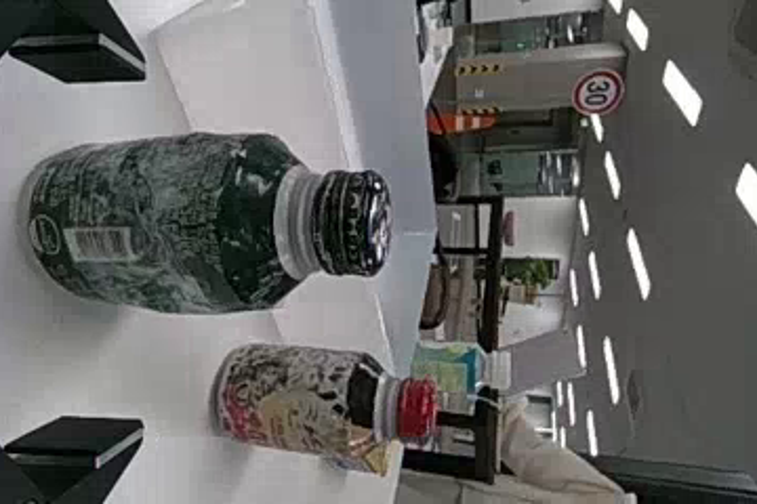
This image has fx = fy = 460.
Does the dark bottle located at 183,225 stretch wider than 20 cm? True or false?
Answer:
False
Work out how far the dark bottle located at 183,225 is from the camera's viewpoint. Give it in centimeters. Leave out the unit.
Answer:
14.7
